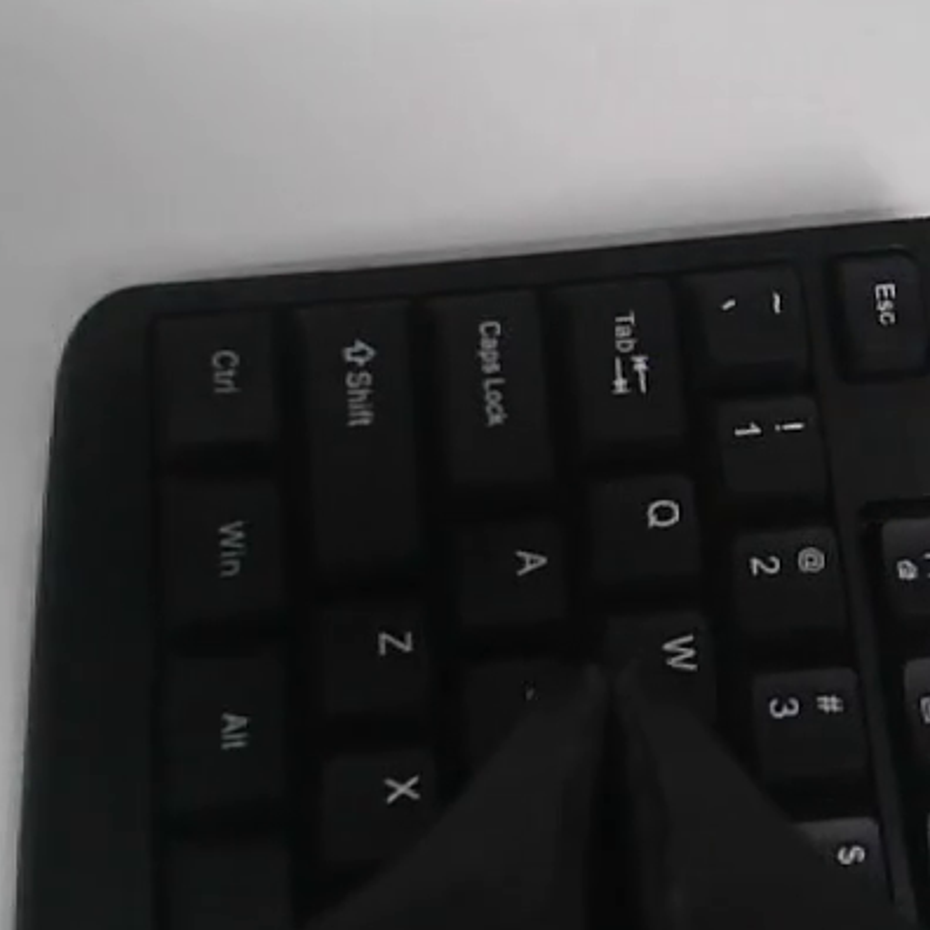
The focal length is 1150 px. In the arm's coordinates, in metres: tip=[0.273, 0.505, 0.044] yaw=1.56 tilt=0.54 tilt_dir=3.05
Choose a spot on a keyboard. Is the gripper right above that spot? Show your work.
Keyboard: pixel (358, 506)
Where the gripper would land: (581, 774)
Offset right in the picture ≈ -0.032 m
Offset up in the picture ≈ 0.037 m
Picture right, in the arm's axes = (cos(yaw), sin(yaw)) = (cos(1.56), sin(1.56)) = (0.011, 1.000)
Picture up, in the arm's axes = (-sin(yaw), cos(yaw)) = (-1.000, 0.011)
Move = offset right * picture right + offset up * picture up = -0.032 * (0.011, 1.000) + 0.037 * (-1.000, 0.011) = (-0.037, -0.032) m
Goal = tip + move = (0.273, 0.505) + (-0.037, -0.032) = (0.236, 0.473) m
Distance to move = sqrt((-0.037)^2 + (-0.032)^2) = 0.049 m
Lined up (within 0.02 m)? 0.049 >= 0.02, so no
